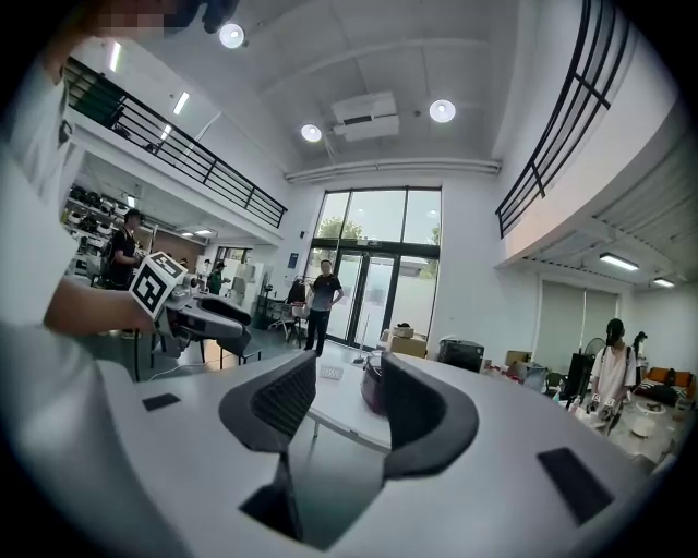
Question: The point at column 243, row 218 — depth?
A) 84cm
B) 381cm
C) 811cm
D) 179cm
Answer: B

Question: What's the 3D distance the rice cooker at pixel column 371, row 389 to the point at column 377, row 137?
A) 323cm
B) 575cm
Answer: B

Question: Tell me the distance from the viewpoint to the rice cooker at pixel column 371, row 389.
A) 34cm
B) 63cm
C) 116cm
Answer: B

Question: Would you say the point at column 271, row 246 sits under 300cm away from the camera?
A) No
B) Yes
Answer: A

